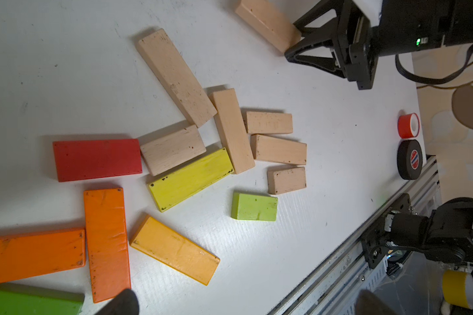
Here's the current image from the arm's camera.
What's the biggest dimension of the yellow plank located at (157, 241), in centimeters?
~8.8 centimeters.

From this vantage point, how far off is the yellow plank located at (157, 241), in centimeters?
~20.6 centimeters.

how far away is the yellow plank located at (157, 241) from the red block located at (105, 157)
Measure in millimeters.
~83 millimeters.

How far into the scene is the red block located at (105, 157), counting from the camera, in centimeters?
~18.3 centimeters.

